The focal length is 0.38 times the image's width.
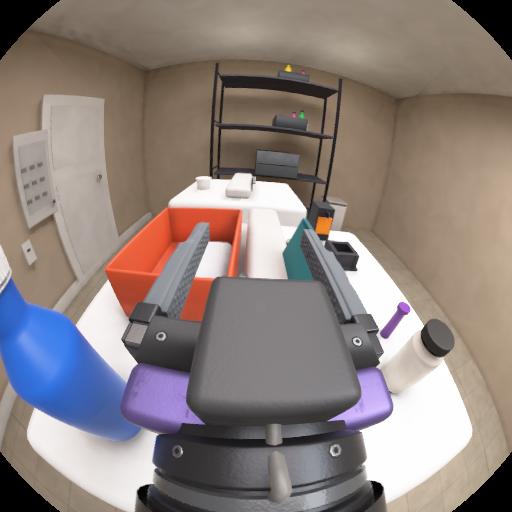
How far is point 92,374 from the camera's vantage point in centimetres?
10.3

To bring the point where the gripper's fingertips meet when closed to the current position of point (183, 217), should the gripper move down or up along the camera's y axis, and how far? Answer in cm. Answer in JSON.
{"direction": "up", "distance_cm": 8.9}

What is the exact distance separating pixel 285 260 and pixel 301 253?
0.199 ft

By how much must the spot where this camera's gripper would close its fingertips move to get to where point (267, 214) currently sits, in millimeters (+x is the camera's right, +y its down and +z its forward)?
(36, -112, 436)

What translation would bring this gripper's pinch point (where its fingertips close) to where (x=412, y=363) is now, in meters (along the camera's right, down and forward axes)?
(0.221, 0.171, 0.013)

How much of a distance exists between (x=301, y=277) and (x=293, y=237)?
112mm

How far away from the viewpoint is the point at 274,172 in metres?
2.03

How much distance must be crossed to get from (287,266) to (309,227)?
8.7 centimetres

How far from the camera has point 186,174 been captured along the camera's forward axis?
2.78 meters

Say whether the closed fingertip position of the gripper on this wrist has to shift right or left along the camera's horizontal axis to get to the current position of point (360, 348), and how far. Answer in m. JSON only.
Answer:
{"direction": "right", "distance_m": 0.036}

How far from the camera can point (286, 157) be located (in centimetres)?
193.3

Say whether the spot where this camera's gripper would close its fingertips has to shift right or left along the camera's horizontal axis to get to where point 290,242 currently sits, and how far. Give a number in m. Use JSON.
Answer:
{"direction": "right", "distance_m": 0.069}

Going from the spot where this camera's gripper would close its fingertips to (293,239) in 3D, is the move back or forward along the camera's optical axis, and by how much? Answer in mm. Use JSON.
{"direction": "forward", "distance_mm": 208}

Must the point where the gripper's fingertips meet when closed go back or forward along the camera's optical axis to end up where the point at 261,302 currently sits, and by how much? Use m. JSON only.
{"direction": "back", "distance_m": 0.124}

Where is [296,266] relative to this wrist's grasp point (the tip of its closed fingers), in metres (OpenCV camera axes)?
(0.068, 0.037, 0.154)

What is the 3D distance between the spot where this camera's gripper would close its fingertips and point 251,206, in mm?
773

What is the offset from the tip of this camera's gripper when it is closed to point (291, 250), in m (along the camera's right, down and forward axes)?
(0.068, 0.009, 0.198)

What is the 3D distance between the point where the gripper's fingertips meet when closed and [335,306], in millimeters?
96

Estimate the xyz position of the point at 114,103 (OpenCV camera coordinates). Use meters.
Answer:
(-1.810, -1.951, 1.453)

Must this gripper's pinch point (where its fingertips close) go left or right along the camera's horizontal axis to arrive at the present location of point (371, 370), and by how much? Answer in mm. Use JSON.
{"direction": "right", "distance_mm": 37}
